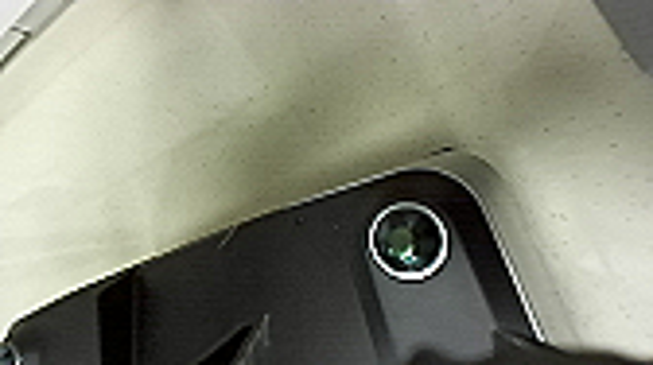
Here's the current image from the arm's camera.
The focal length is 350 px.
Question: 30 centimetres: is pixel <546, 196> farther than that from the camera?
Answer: yes

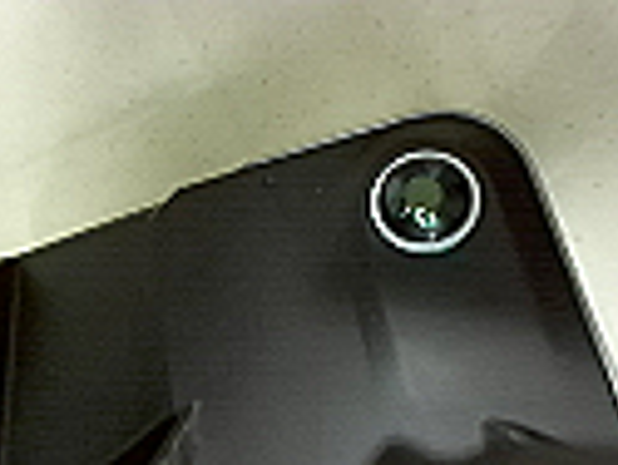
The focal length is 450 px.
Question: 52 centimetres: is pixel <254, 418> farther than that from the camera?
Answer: no

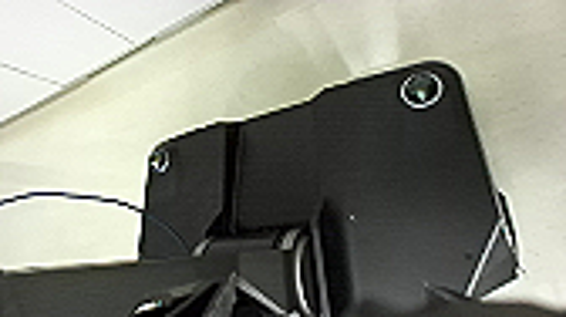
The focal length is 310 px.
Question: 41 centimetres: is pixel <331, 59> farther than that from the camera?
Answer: yes

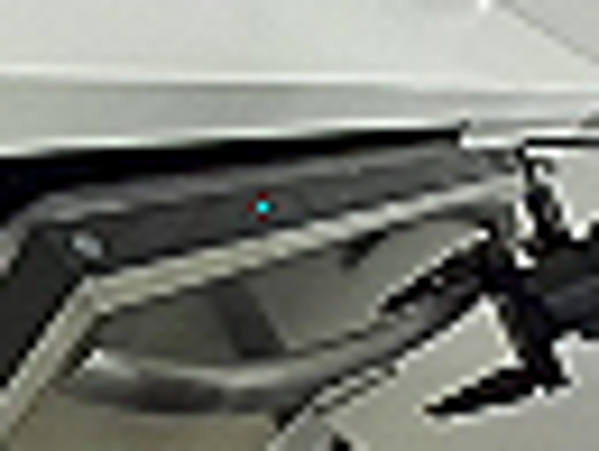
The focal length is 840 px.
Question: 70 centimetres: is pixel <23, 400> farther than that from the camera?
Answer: no

